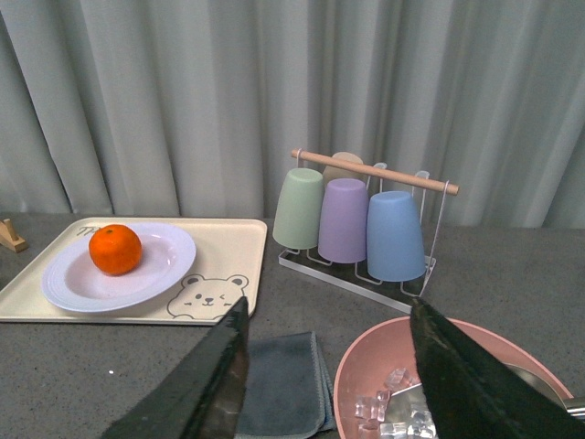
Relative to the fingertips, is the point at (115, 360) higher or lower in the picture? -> Lower.
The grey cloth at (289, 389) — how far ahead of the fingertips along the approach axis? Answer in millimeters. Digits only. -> 179
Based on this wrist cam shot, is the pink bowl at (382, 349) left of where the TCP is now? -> No.
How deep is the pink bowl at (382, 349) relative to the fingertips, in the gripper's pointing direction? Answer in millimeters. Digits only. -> 181
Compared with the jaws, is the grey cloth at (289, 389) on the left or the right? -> left
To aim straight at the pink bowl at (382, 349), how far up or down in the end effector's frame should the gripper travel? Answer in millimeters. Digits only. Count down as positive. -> +227
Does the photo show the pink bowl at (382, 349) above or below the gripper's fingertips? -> Below.
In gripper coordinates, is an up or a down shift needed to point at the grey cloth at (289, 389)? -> down
